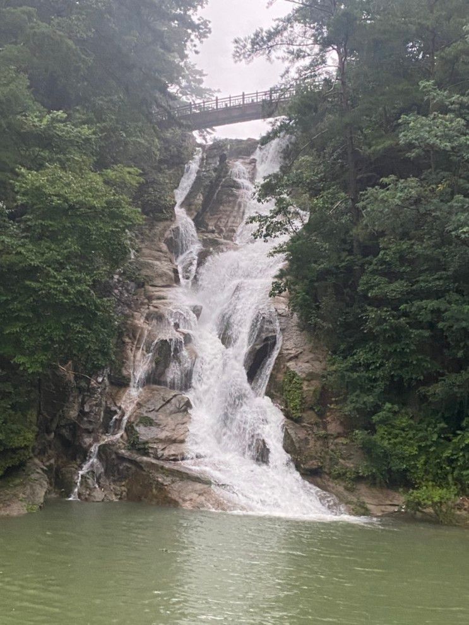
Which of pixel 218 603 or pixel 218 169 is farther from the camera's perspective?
pixel 218 169

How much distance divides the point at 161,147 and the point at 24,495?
79.0 feet

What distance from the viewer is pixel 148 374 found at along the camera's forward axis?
711 inches

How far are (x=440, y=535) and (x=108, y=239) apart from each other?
406 inches

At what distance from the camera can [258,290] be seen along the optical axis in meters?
21.7

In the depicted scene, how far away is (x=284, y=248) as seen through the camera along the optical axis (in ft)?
62.5

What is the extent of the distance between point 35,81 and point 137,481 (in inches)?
692

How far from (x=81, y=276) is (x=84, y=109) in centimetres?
1348

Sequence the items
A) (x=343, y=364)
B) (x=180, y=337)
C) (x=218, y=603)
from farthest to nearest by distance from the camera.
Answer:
(x=180, y=337), (x=343, y=364), (x=218, y=603)

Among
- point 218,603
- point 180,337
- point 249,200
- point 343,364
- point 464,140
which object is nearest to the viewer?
point 218,603

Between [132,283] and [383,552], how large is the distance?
1479 centimetres

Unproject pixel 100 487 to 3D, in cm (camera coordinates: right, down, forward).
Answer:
(-348, 457, 1466)

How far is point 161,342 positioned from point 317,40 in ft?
36.6

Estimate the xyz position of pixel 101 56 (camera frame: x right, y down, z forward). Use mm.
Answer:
(-6238, -12003, 26375)

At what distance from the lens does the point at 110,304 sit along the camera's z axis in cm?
1493

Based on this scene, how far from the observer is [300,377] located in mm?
16734

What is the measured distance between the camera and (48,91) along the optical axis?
23.9 m

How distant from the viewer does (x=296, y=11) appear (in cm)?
1917

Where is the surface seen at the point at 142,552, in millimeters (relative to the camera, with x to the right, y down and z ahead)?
(-1371, 3603, 8438)

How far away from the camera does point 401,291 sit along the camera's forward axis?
15.3 metres

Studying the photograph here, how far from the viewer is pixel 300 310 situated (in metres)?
18.1

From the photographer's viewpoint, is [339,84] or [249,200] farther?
[249,200]

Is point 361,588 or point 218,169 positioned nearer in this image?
point 361,588
